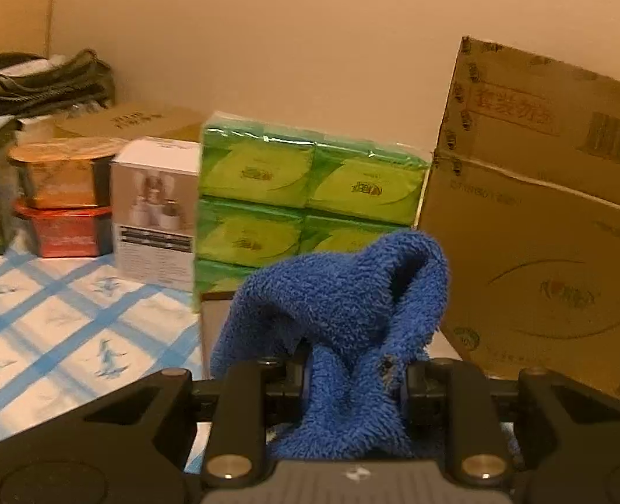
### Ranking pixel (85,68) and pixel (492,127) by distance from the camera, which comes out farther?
Pixel (85,68)

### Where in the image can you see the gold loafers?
The camera can't see the gold loafers from here.

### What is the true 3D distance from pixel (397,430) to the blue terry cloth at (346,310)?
1.4 inches

